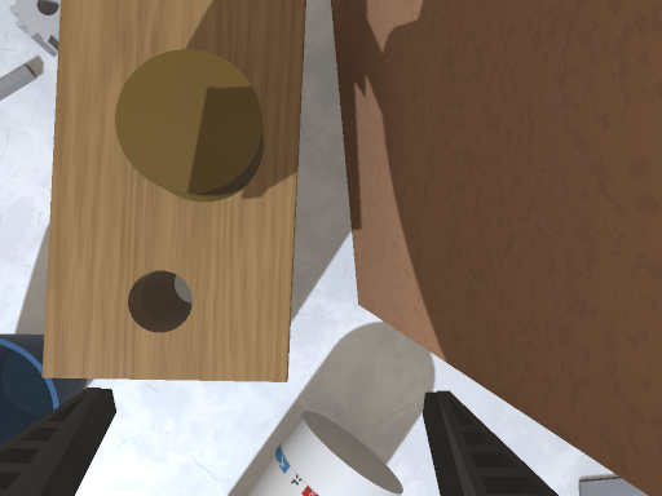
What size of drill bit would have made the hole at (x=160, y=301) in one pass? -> 0.7 in
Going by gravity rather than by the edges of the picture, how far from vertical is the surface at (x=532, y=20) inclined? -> 0°
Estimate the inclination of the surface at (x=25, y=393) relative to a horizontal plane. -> 0°
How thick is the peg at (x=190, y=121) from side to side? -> 1.4 in
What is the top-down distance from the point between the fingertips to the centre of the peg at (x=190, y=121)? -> 2.6 in
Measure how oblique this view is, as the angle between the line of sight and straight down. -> 7°
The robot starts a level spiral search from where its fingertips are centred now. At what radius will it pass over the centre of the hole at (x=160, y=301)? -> 1.4 in
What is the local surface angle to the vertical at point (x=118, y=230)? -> 90°
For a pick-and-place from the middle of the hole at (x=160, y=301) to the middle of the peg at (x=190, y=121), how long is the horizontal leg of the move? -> 1.9 in
